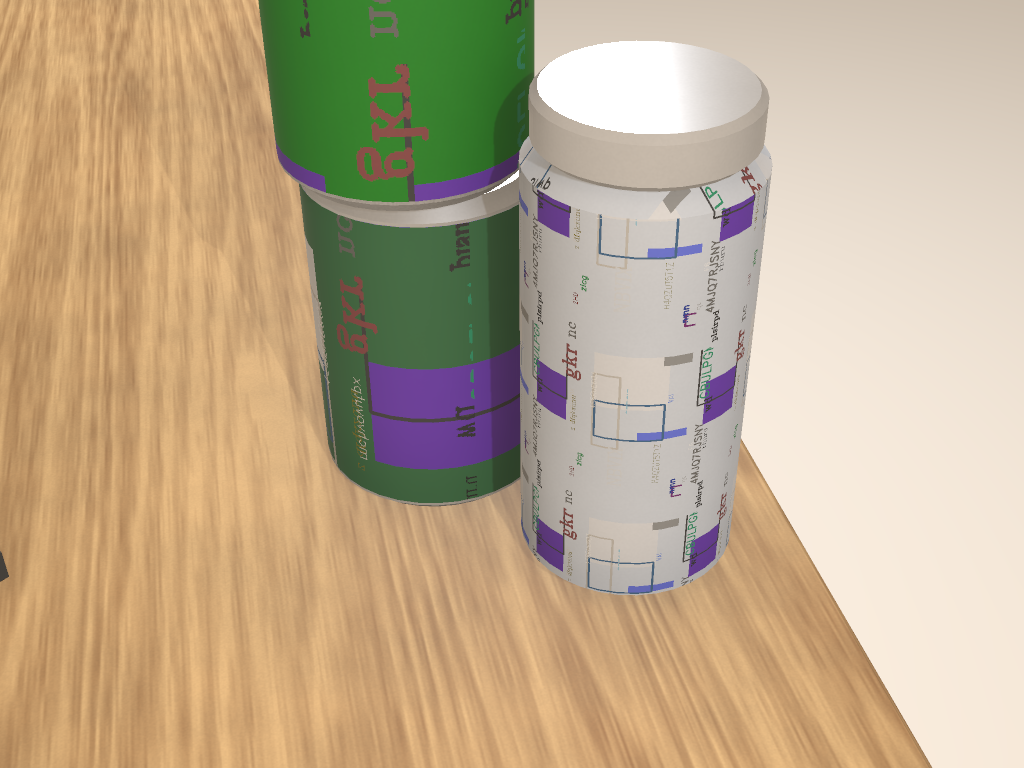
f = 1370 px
[request] Along the viewing direction, how far away is pixel (104,139) in centimetres?
[reply] 65.6
[request] How far is the can at pixel (419,344) to the jar at pixel (637,308) in centimetres?
[reply] 8.2
[request] what is distance of pixel (478,443) to the camera
(in centimetres)
[reply] 42.4
[request] Of the jar at pixel (637,308) and the can at pixel (419,344), which one is farther from the camera?
[reply] can
[request] checking depth order, pixel (517,338) or pixel (265,162) nearer the camera?
[reply] pixel (517,338)
[request] In this picture, how far from the camera is pixel (375,471) in centimetres?
[reply] 43.3
[request] Let me know the depth of pixel (5,478). (in centimetres)
[reply] 45.4
[request] Depth of pixel (482,337) from the viewer in centimetres?
[reply] 40.2
